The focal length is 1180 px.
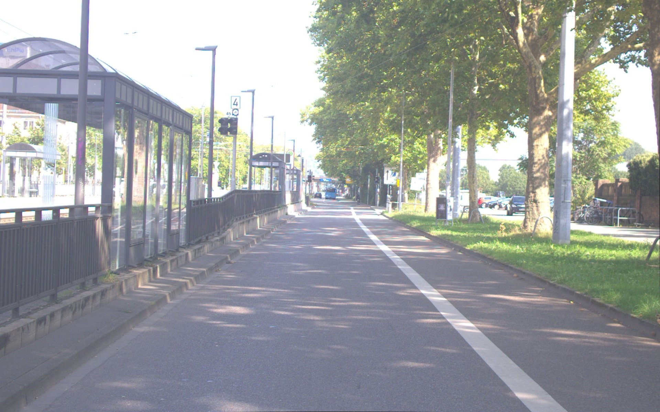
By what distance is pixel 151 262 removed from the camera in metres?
17.4

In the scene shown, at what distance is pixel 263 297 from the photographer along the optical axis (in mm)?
16346

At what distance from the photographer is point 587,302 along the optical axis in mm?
16022

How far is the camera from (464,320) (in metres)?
13.7

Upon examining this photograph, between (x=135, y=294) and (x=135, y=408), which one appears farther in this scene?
(x=135, y=294)

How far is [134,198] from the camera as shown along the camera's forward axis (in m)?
16.1

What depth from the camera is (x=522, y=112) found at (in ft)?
192

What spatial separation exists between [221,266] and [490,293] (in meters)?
5.95

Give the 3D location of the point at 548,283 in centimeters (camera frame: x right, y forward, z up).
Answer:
(355, 1893, -130)

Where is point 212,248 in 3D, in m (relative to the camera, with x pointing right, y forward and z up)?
(-2.37, 24.26, -0.95)

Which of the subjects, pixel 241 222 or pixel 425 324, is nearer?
pixel 425 324

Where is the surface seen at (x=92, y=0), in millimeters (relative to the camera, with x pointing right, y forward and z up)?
(-2730, 13657, 2317)

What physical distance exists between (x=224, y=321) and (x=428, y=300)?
3.68m

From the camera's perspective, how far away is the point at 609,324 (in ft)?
44.3

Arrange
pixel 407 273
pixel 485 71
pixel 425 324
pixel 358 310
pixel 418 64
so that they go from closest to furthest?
pixel 425 324
pixel 358 310
pixel 407 273
pixel 418 64
pixel 485 71

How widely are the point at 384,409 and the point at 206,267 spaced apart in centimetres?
1264

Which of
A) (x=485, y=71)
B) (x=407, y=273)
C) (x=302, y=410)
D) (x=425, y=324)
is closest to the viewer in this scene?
(x=302, y=410)

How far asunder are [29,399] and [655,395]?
453 cm

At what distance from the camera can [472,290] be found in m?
17.9

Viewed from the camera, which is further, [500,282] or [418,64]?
[418,64]

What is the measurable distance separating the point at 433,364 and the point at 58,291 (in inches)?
149

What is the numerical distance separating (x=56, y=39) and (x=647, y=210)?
43.9 m

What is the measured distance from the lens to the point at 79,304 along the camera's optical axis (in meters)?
11.8
